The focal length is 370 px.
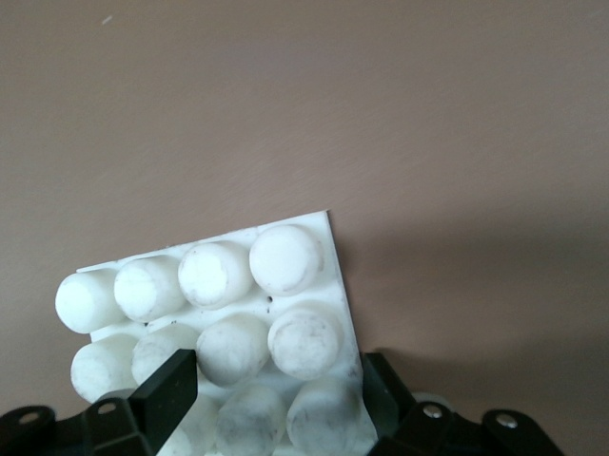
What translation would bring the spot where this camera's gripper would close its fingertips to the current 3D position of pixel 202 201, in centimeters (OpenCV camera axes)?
(-3.7, -7.2, 0.5)

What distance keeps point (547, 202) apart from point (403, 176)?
52 mm

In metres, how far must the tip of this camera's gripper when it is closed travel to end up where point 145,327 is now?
0.07

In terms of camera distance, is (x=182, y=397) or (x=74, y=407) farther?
(x=74, y=407)

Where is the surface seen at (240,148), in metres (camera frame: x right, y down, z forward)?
(-0.030, -0.036, 0.164)

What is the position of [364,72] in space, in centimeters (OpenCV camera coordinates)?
(2.4, -6.4, 14.9)

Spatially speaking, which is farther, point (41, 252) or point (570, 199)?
point (41, 252)

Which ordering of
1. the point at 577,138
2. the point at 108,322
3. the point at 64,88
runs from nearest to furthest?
the point at 577,138, the point at 108,322, the point at 64,88

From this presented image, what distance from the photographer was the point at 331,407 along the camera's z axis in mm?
141

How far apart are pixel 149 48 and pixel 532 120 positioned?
0.557 feet

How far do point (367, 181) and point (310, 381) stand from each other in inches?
3.40

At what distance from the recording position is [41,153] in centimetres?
19.3

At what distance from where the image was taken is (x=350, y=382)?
0.15 meters

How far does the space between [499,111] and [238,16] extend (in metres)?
0.12

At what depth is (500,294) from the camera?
0.453ft

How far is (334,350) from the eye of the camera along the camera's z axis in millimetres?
140

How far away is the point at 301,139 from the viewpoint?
0.16m

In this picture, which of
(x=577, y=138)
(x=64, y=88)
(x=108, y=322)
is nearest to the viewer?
(x=577, y=138)

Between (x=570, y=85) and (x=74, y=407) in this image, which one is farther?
(x=74, y=407)

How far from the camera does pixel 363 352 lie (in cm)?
15.1

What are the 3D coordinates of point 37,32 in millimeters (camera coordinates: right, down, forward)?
(-142, -104, 192)

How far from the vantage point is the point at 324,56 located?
15.3 cm

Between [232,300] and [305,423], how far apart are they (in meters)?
0.06

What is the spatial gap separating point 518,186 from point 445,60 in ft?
0.18

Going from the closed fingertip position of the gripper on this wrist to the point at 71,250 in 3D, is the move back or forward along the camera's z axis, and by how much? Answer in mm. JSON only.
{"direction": "forward", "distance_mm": 25}

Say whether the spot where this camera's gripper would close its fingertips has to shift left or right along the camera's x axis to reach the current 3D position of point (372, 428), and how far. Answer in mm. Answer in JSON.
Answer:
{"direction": "right", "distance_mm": 38}

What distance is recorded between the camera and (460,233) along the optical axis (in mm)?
141
